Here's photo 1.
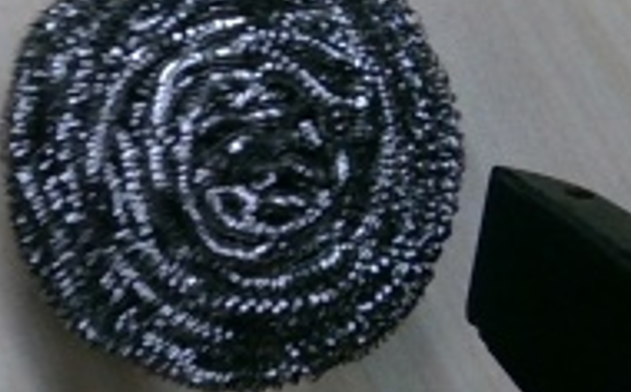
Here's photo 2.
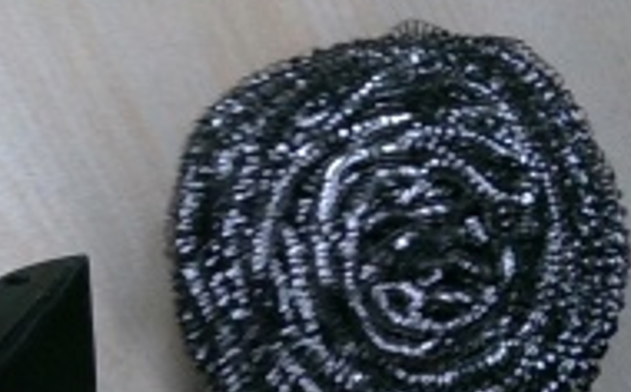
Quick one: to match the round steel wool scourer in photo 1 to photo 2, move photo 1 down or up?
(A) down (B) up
(A)
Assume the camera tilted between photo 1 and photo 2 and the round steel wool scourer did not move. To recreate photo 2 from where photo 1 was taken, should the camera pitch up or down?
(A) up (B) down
(A)
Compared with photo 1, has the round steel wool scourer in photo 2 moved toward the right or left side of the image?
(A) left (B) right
(B)
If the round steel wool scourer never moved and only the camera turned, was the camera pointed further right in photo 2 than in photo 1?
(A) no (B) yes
(A)
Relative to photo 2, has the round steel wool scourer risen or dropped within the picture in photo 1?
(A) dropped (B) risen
(B)
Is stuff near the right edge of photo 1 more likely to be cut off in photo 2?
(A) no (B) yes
(B)
